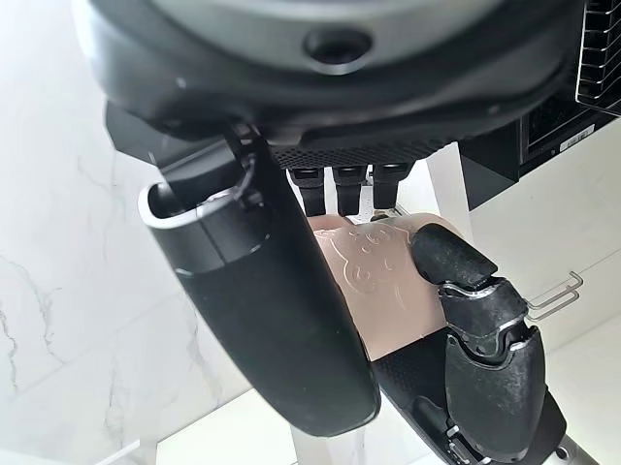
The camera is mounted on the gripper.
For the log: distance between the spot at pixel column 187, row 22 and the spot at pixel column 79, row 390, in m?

0.897 m

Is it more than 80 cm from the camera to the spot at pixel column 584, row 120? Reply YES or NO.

NO

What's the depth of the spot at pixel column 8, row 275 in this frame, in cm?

51.6 cm

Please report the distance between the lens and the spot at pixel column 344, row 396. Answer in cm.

8.4 cm

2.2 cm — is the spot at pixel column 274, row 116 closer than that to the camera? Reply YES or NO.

NO

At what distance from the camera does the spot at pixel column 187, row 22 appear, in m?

0.040 m

